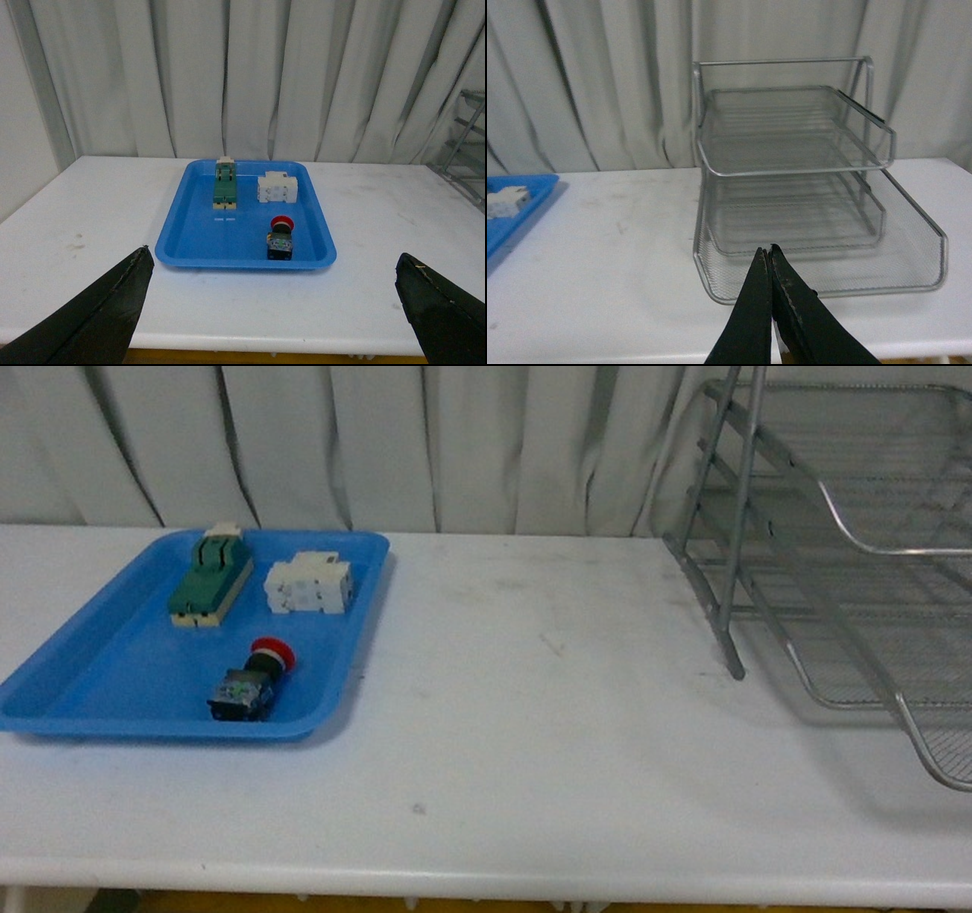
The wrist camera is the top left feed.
Do you know how far the fingertips are from the button located at [279, 237]? I need it in m. Number only.

0.367

